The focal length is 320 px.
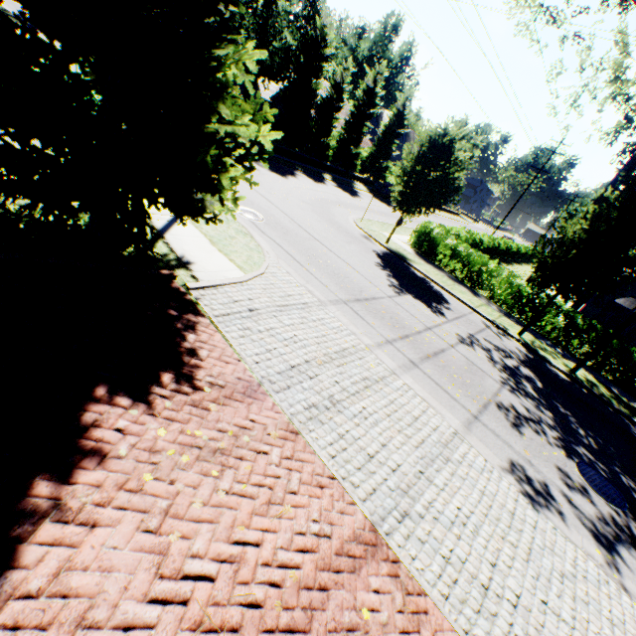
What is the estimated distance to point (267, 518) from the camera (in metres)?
3.61

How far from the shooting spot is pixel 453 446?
6.21m

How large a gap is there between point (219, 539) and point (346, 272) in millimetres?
9509

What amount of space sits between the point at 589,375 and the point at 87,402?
17757mm

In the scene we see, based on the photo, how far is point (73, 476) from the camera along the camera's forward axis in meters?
2.96

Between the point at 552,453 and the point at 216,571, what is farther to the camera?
the point at 552,453

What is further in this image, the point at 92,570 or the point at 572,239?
the point at 572,239

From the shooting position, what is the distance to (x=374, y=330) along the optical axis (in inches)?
348

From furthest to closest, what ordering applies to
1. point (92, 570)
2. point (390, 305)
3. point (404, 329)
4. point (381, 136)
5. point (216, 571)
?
point (381, 136)
point (390, 305)
point (404, 329)
point (216, 571)
point (92, 570)

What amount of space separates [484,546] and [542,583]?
90 centimetres

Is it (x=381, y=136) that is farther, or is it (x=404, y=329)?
(x=381, y=136)

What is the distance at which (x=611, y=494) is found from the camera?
7.25 meters

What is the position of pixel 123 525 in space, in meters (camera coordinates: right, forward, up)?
(-1.75, 2.86, -1.86)

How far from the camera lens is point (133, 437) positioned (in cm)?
356

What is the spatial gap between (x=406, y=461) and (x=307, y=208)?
14.5m

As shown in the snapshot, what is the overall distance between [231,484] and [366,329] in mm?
5719

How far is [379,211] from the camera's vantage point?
27.0 m

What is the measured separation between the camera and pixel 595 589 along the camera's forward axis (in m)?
4.91

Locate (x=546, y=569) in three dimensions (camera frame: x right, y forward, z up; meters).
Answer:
(3.43, 4.79, -3.79)

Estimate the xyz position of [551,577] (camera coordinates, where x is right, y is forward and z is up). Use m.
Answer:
(3.45, 4.71, -3.85)

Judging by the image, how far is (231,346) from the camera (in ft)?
19.9

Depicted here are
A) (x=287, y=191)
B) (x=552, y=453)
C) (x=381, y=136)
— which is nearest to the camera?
(x=552, y=453)

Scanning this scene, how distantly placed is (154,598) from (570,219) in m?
14.9
